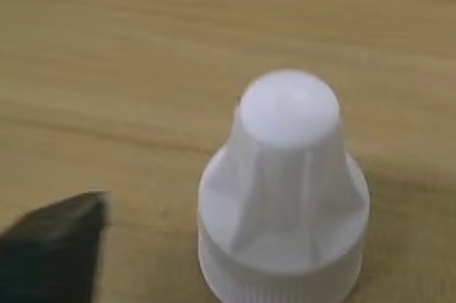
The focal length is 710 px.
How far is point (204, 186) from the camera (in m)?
0.101
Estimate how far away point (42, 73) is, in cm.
14.2
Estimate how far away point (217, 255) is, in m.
0.101
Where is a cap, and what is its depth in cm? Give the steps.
Pixel: (285, 202)
Edge pixels: (199, 198), (368, 198)
Span in the image = 368 − 199 = 169 px
True span ≈ 2.4 cm
Depth = focal length × true span ÷ span in the image = 710 × 2.4 ÷ 169 = 10.1 cm
